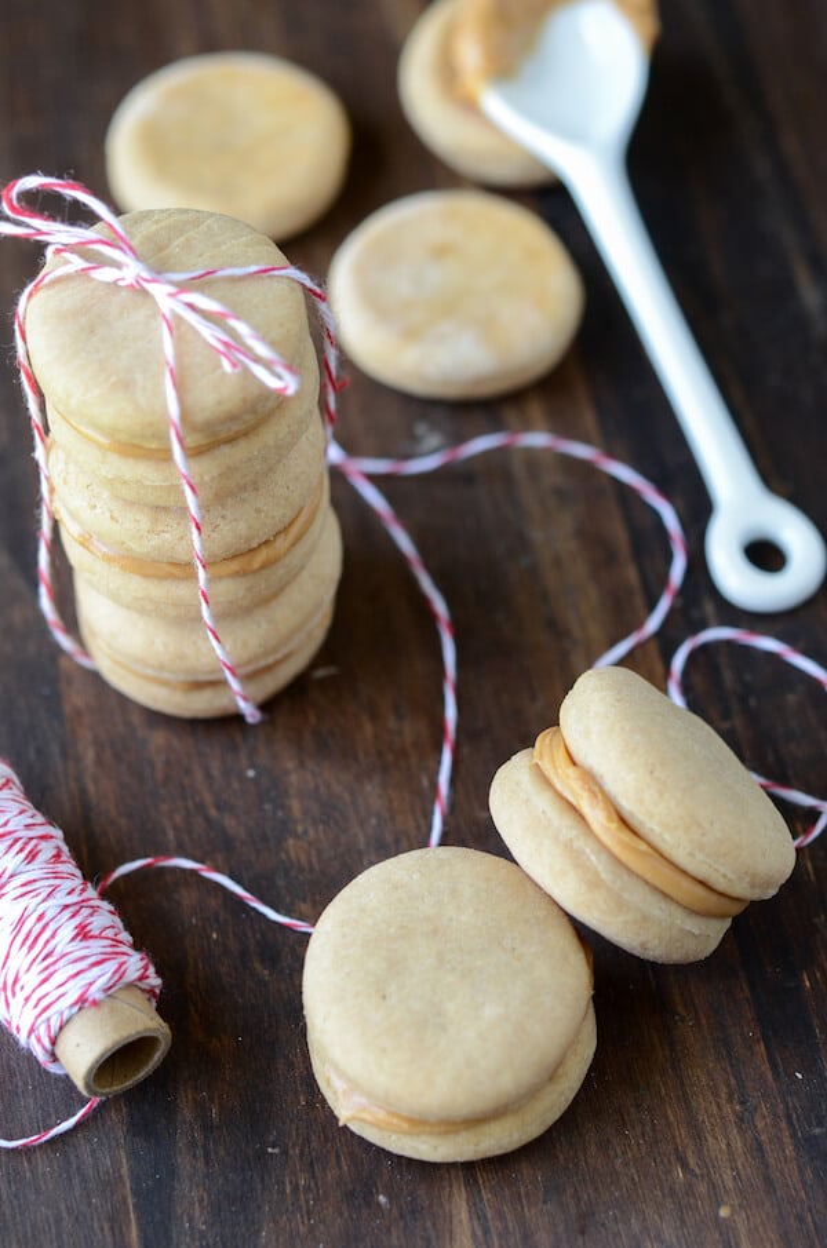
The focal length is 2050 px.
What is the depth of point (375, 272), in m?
0.434
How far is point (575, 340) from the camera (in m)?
0.446
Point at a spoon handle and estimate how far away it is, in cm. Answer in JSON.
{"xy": [660, 324], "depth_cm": 42.5}
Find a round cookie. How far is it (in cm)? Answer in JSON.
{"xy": [447, 1006], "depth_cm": 33.2}
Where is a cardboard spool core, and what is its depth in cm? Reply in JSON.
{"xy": [113, 1043], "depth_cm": 33.3}
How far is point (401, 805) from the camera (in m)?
0.384
